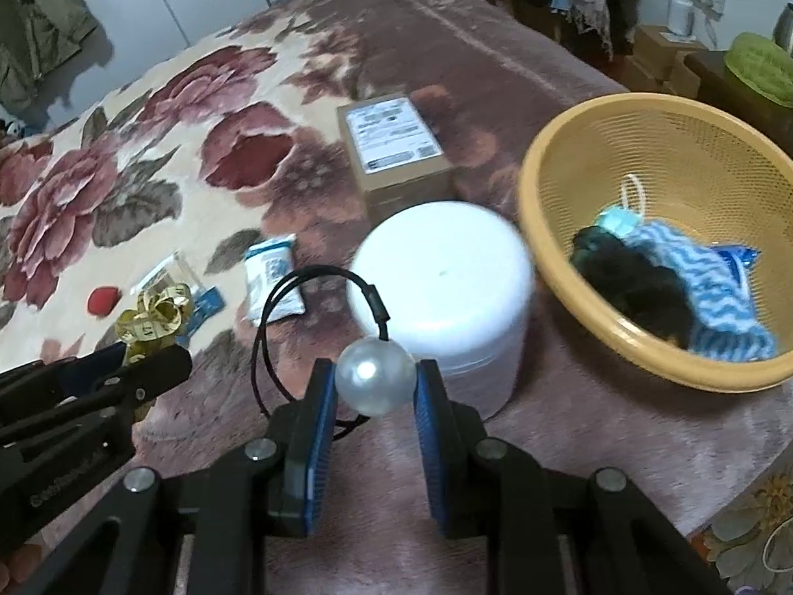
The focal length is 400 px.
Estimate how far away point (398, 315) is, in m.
0.195
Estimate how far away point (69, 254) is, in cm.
63.3
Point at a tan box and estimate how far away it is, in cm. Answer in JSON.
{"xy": [400, 168], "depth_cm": 36.3}
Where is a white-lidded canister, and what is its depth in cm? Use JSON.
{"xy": [450, 270], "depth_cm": 19.8}
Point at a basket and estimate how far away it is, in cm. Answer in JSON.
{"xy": [645, 138], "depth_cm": 29.6}
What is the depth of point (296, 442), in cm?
7.9
